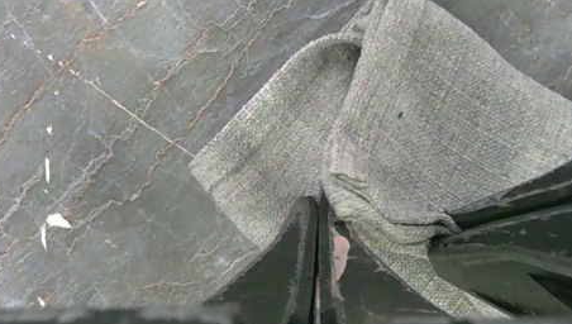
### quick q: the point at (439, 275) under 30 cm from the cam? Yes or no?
Yes.

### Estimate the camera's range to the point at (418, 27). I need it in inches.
~6.0 in.

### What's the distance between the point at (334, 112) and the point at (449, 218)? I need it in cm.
~4.5 cm.

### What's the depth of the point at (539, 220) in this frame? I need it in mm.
~97 mm.

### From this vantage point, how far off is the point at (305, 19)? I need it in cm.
~18.3 cm.

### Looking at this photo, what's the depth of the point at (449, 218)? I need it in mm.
~132 mm.

